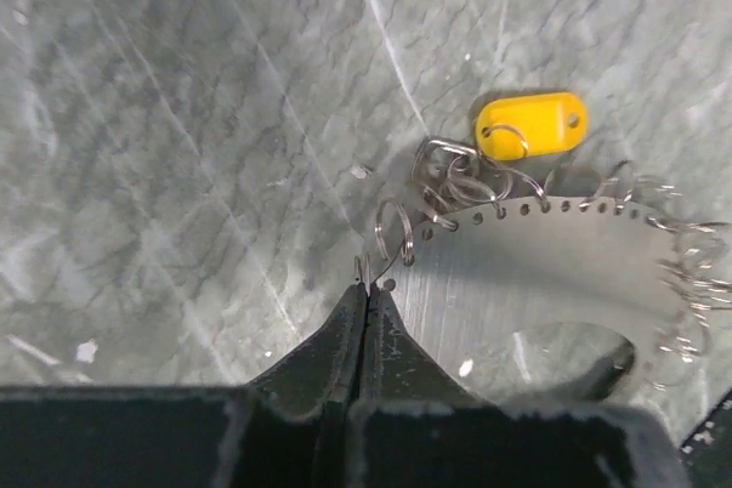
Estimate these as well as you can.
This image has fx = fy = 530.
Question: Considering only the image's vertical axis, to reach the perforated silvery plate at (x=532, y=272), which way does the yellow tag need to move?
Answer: Down

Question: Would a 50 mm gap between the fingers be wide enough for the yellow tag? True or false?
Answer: True

